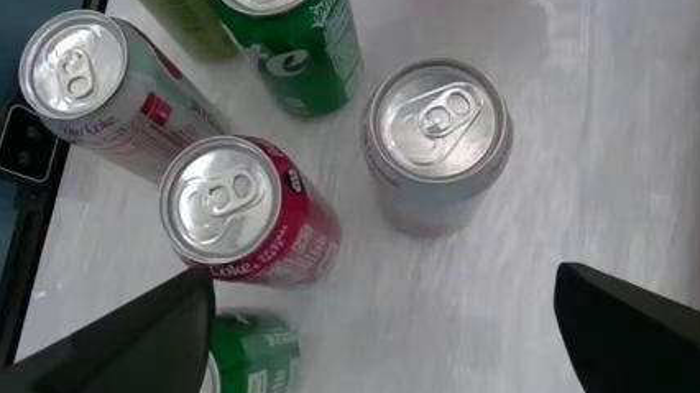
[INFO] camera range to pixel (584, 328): 9.7 centimeters
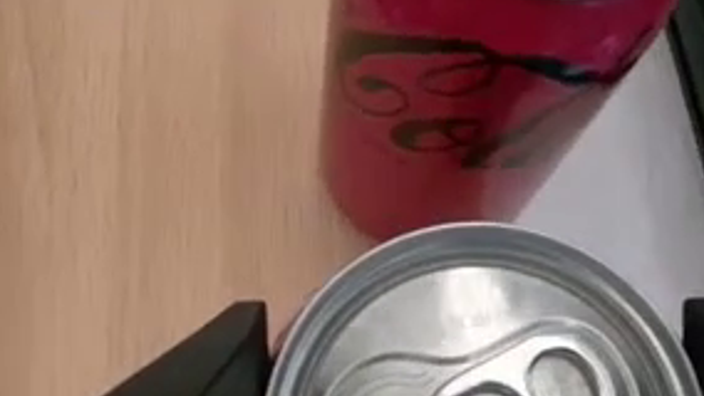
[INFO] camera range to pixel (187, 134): 25.2 centimeters
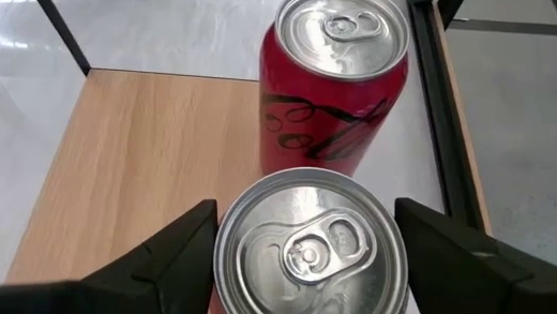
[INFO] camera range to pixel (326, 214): 10.4 centimeters
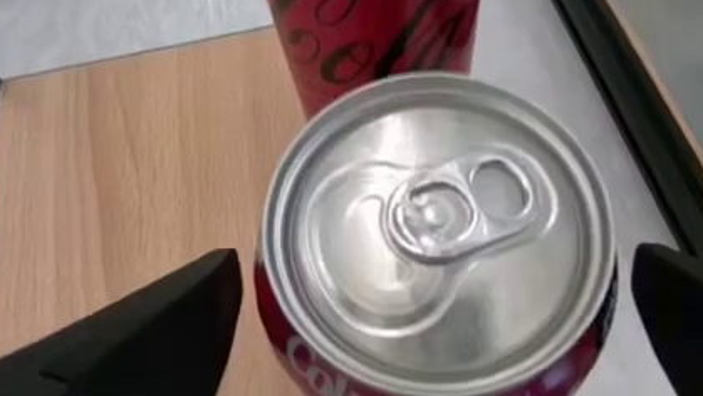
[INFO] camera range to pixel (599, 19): 30.5 centimeters
